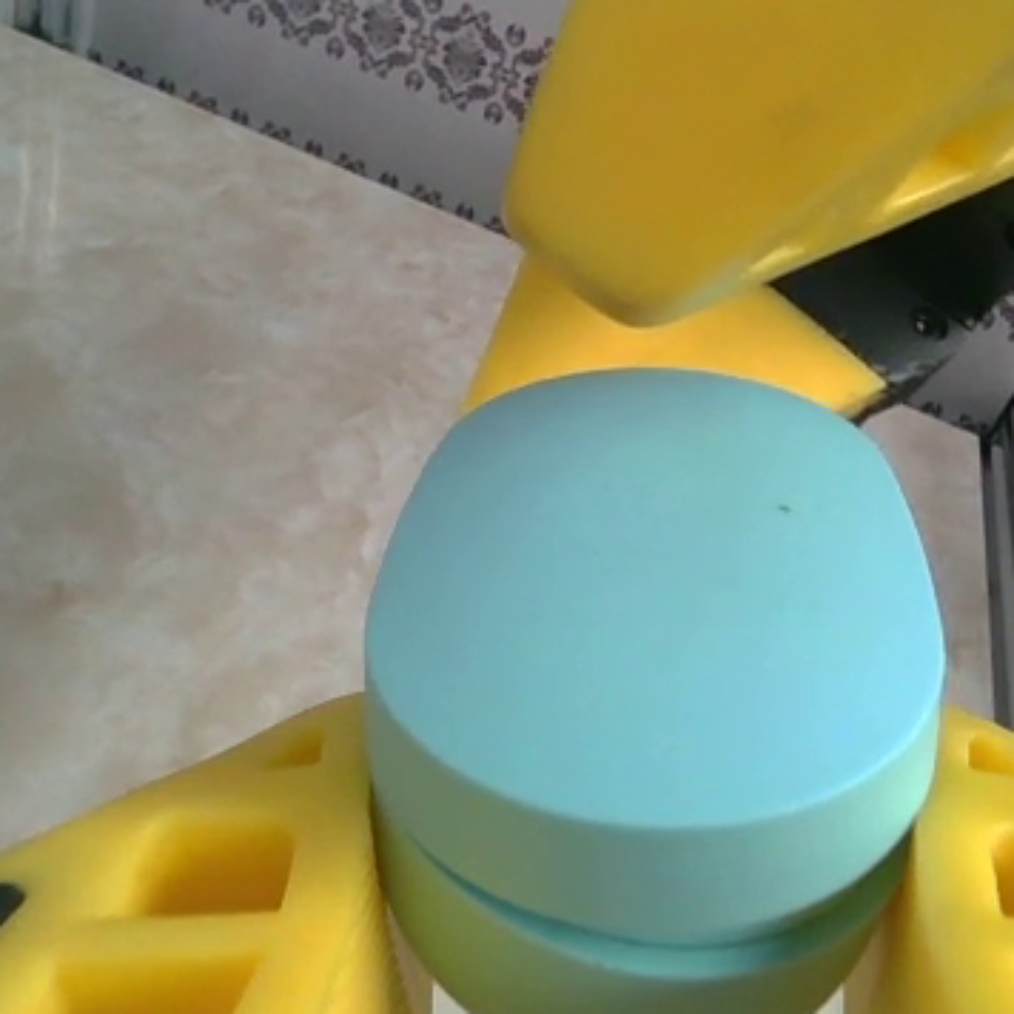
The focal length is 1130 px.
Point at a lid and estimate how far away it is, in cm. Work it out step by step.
Pixel: (653, 639)
Endpoints: (366, 656), (941, 656)
Size in the image = 941 - 366 = 575 px
Actual size ~ 3.6 cm
Depth = focal length * actual size / size in the image = 1130 * 3.6 / 575 = 7.1 cm
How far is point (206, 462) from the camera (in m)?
0.47
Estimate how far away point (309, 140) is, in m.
0.81
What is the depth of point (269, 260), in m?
0.61
